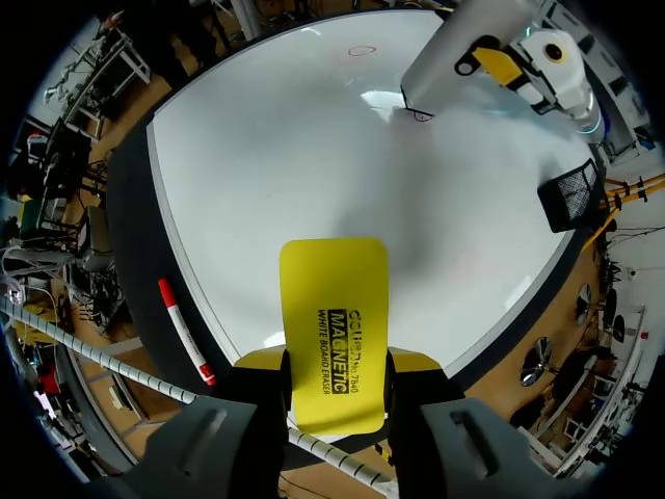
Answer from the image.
Looking at pixel column 316, row 333 and pixel column 415, row 197, what sits nearer the lens is pixel column 316, row 333.
By my estimate, the yellow eraser at pixel column 333, row 313 is 0.087 m from the camera.
Between pixel column 268, row 171 and pixel column 356, row 375, the lens is nearest to pixel column 356, row 375.
The camera sees pixel column 292, row 233 at a depth of 0.211 m.
